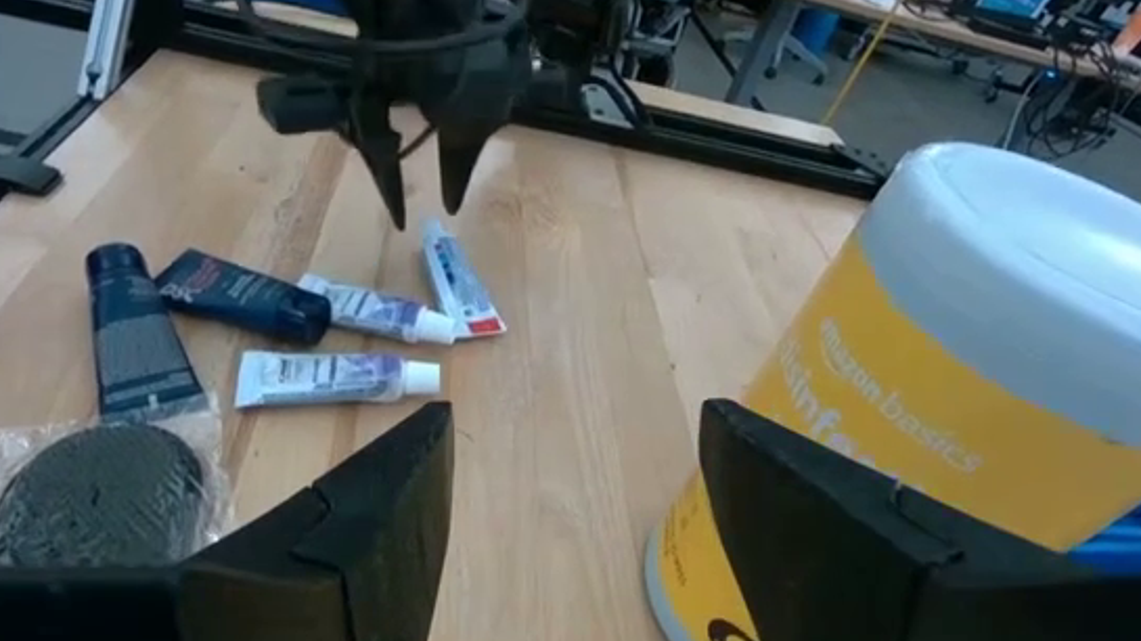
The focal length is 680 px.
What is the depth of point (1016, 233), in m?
0.171
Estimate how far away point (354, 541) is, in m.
0.062
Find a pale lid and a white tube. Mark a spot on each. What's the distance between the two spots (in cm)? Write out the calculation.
Pale lid: at (419, 371), depth: about 35.5 cm
White tube: at (281, 380), depth: about 33.8 cm
Gap in the image plane: about 6.7 cm
Depth gap = 35.5 - 33.8 = 1.7 cm
Straight-line distance = sqrt(gap in the image plane^2 + depth gap^2) = sqrt(6.7^2 + 1.7^2) = 6.9 cm
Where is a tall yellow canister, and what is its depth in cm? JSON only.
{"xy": [970, 363], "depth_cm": 17.1}
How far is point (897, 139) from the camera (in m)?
3.259
